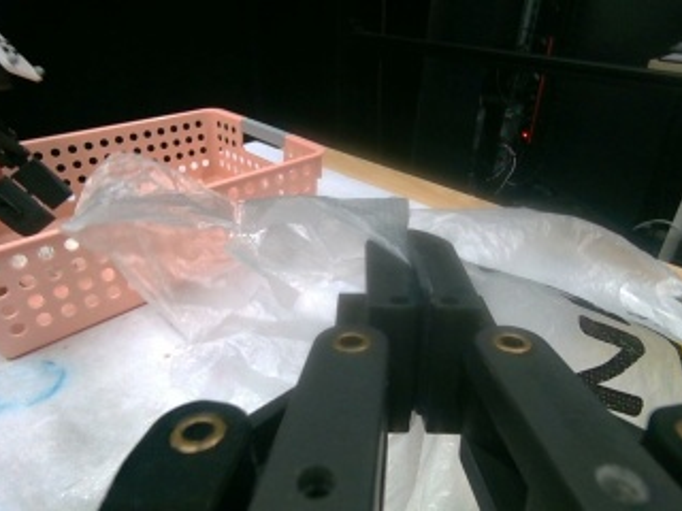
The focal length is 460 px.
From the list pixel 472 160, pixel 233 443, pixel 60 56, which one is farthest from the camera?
pixel 472 160

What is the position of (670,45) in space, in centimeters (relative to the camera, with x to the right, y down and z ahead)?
(111.7, -71.3, 149.6)

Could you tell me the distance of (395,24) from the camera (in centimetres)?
146.8

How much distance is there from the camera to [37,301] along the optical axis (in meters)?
0.307

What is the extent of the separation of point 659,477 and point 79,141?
521 mm

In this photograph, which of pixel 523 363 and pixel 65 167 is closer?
pixel 523 363

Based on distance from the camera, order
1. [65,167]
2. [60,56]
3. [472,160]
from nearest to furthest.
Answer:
1. [65,167]
2. [60,56]
3. [472,160]

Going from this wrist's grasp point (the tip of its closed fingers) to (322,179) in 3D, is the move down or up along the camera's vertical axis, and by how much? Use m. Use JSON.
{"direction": "up", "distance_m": 0.101}

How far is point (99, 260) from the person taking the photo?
0.322 m

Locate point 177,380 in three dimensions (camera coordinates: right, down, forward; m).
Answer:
(-0.101, 0.078, 0.296)

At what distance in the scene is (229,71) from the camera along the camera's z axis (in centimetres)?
127.9

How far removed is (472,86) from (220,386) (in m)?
1.584

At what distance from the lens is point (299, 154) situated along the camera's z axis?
0.442 m

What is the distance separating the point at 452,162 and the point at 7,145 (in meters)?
1.544

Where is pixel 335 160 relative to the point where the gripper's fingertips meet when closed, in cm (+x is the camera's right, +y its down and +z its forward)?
(-2.2, -14.3, 56.0)

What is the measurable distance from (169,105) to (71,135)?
77.6cm

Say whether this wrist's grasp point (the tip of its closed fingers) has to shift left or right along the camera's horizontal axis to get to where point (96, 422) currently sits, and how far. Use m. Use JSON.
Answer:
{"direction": "left", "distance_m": 0.153}

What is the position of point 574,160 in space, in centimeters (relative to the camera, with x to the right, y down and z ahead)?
(91.3, -37.1, 175.5)

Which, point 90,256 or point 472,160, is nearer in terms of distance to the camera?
point 90,256

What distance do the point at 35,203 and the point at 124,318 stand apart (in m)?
0.099

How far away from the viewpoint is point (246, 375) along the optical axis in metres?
0.297

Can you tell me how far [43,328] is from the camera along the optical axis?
12.48 inches

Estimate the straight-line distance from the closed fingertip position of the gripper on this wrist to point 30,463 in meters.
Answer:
0.245

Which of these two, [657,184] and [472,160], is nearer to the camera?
[657,184]

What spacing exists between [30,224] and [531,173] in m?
1.933

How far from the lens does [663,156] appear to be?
1.452 metres

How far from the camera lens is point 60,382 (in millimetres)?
298
